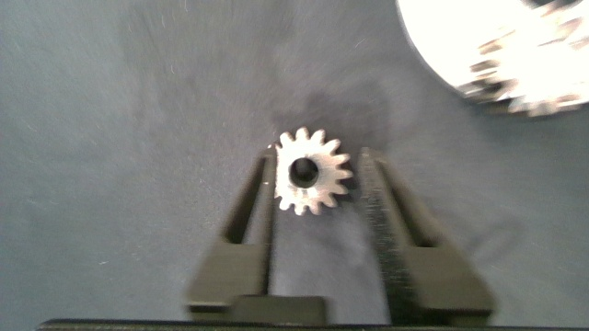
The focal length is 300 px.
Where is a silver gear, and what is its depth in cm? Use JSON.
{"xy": [306, 147], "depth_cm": 14.6}
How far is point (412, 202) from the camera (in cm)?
9.4
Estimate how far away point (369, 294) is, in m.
0.180
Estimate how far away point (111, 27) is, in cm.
16.7
